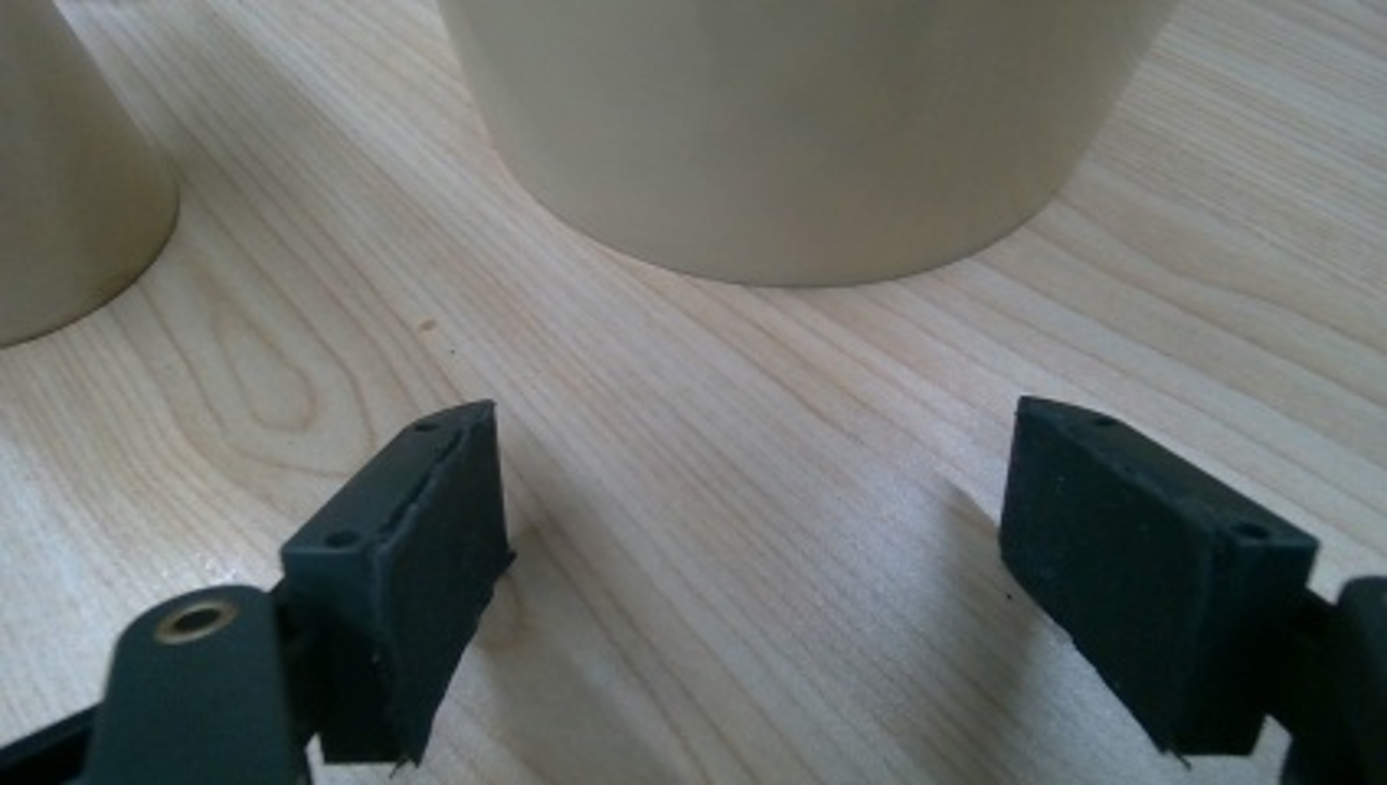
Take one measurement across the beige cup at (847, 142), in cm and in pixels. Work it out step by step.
Actual span ~ 10.6 cm
Endpoints: (495, 142), (1087, 142)
Span in the image = 1087 - 495 = 592 px
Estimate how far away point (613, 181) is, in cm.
11.6
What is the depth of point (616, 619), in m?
0.10
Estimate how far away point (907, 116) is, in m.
0.10
